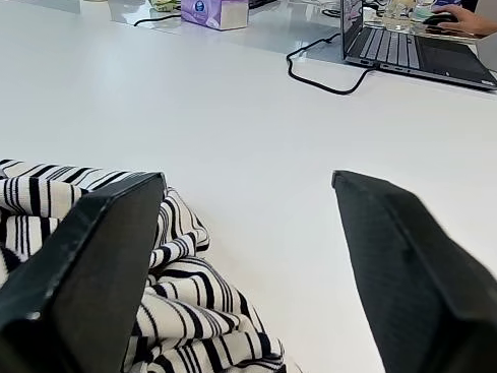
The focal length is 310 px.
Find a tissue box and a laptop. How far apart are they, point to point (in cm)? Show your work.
Tissue box: pixel (209, 7), depth ≈ 63.5 cm
Laptop: pixel (440, 60), depth ≈ 58.5 cm
Difference in the image plane ≈ 46.1 cm
Depth difference = 63.5 − 58.5 = 5.0 cm
Straight-line distance = √(difference in the image plane² + depth difference²) = √(46.1² + 5.0²) = 46.4 cm
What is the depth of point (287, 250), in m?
0.198
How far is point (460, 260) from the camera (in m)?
0.057
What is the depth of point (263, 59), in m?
0.517
